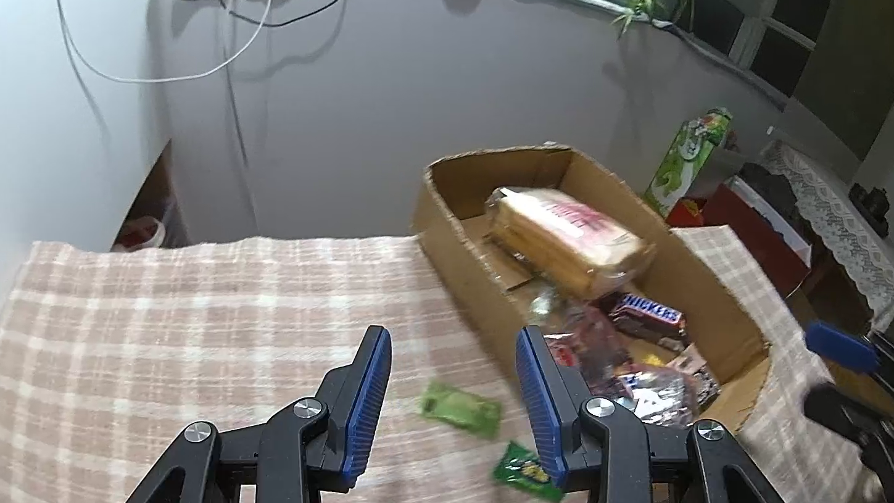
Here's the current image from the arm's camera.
Prompt: Okay, the cardboard box versus the checked tablecloth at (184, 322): which one's closer to the camera? Tell me briefly.
Response: Should be the checked tablecloth.

Prompt: between the green carton and the bread pack which is further from camera
Tell me briefly.
Response: My answer is the green carton.

Prompt: how long the bread pack is? Use centimetres. Tell me briefly.
Response: close to 11.6cm

